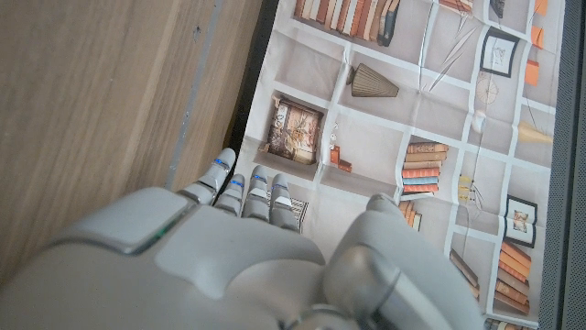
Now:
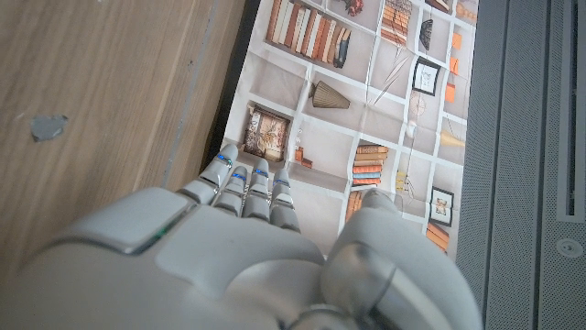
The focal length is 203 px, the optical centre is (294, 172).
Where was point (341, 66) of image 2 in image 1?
[387, 44]
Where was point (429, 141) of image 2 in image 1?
[504, 137]
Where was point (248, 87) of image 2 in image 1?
[273, 74]
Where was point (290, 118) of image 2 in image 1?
[324, 111]
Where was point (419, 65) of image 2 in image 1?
[490, 38]
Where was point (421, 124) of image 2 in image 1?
[492, 114]
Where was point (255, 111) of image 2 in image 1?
[281, 103]
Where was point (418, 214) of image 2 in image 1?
[489, 231]
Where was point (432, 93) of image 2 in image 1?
[507, 73]
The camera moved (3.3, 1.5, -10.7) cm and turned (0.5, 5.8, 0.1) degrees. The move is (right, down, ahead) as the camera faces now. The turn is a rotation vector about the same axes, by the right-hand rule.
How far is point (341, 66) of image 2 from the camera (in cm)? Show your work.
In image 1: (387, 44)
Lens distortion: small, but non-square pixels can throw off triangulation
Depth ≈ 64.9 cm
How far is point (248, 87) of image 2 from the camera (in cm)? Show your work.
In image 1: (273, 74)
Lens distortion: small, but non-square pixels can throw off triangulation
Depth ≈ 58.0 cm
